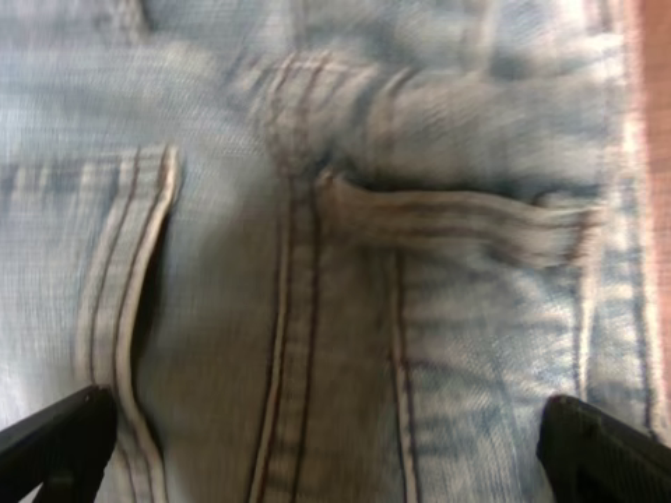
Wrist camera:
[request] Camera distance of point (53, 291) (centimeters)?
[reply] 13.1
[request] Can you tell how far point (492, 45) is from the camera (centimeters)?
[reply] 11.8
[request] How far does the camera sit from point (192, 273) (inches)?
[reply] 5.0
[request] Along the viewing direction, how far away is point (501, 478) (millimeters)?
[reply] 110
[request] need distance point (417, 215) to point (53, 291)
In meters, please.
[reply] 0.106
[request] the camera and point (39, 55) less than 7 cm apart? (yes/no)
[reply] no
